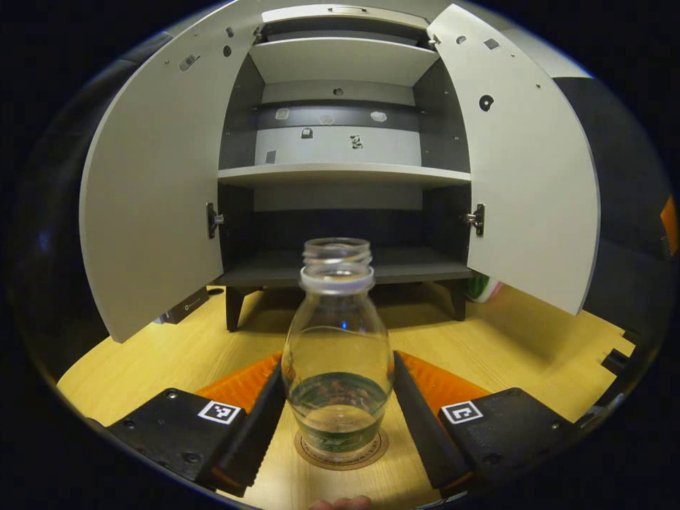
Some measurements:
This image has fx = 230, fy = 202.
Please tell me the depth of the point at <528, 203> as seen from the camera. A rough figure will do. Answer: 23 cm.
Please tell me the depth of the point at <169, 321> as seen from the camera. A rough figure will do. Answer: 38 cm.
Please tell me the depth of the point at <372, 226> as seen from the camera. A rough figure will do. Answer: 62 cm.
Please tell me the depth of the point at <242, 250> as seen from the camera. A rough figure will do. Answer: 48 cm.
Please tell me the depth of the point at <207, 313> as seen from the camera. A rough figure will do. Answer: 46 cm.
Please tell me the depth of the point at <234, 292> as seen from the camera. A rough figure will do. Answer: 38 cm.
